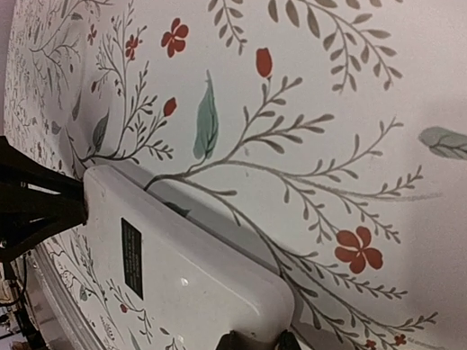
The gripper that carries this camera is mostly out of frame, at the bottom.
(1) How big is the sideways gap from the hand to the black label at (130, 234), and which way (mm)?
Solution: Seen from the wrist camera, the black label at (130, 234) is offset from the fingertips by 53 millimeters left.
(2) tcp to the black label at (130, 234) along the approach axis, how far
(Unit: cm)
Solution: Along the tool axis, the black label at (130, 234) sits beyond the tool tip by 4.1 centimeters.
